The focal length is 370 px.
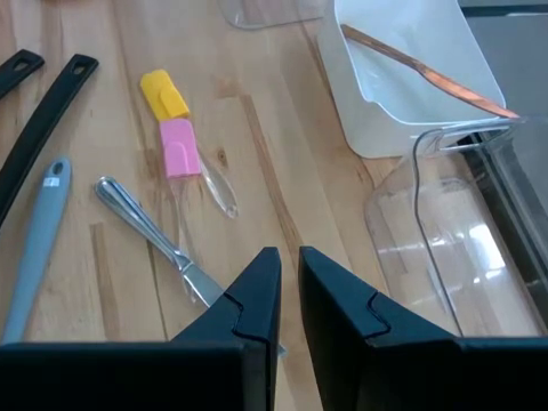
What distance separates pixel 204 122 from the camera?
36.9cm

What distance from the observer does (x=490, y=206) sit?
0.417 metres

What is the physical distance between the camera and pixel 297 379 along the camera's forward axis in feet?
1.005

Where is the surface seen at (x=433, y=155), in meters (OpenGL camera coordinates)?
(0.178, 0.056, -0.423)

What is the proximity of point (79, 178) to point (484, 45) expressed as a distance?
7.221 ft

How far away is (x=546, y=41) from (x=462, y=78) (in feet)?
7.382

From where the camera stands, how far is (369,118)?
352 millimetres

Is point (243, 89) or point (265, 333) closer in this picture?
point (265, 333)

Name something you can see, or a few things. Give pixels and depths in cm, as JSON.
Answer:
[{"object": "white tray", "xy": [411, 79], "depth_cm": 44.1}, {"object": "thin metal utensil", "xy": [148, 233], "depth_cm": 31.1}]

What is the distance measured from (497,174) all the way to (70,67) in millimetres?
455

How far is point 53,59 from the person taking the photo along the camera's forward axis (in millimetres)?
353

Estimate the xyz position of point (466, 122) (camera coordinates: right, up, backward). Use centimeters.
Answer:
(17.2, 7.4, -33.7)

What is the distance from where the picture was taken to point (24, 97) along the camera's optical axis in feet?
1.091

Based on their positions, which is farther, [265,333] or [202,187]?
[202,187]

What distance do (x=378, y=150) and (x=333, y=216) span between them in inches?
3.27

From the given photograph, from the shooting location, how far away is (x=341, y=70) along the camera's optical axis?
38.4cm

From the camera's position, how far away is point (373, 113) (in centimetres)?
34.1

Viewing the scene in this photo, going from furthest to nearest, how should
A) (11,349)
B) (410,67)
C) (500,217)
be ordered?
(410,67) > (500,217) > (11,349)
